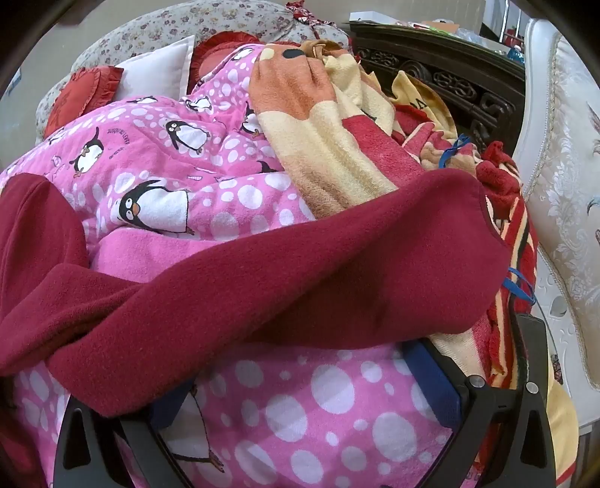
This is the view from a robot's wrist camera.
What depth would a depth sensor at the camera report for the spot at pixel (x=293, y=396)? approximately 8.9 cm
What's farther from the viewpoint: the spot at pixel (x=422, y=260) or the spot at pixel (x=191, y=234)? the spot at pixel (x=191, y=234)
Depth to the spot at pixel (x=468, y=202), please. approximately 12.5 cm
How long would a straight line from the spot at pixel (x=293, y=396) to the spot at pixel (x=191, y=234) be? approximately 10.8 cm
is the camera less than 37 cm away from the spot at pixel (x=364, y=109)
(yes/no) yes
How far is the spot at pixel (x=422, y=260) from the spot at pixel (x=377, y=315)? approximately 3.3 cm
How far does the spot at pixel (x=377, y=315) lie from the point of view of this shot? approximately 8.9 cm
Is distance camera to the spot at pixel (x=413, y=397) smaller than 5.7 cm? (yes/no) no
